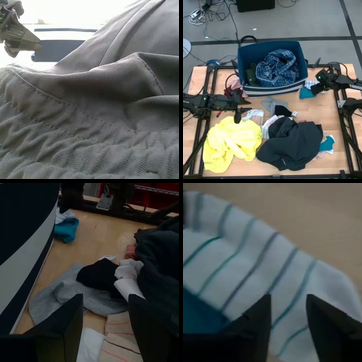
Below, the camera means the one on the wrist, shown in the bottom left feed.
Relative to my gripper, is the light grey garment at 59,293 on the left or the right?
The light grey garment at 59,293? left.

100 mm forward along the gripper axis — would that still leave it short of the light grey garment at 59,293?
yes

